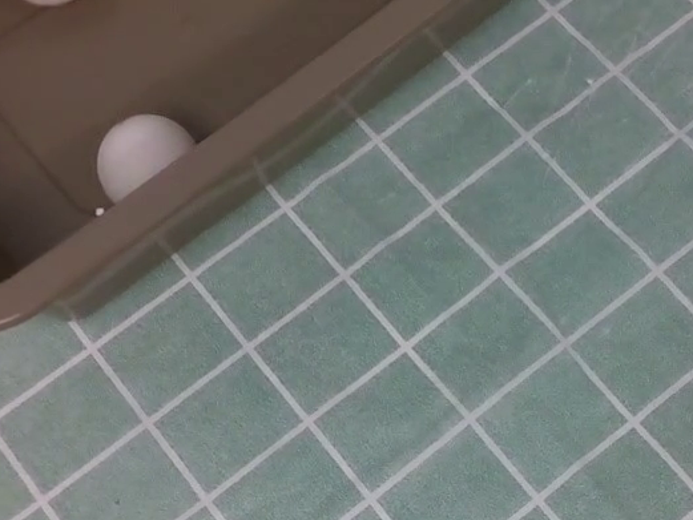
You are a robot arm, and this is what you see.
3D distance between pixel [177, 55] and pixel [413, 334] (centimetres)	16.2
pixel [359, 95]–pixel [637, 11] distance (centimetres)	12.9
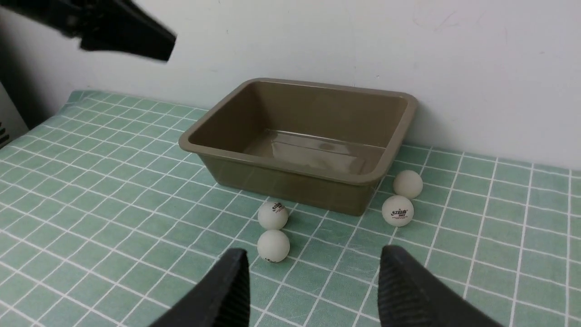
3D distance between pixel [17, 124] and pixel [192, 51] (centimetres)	56.1
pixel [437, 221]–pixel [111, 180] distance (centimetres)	52.4
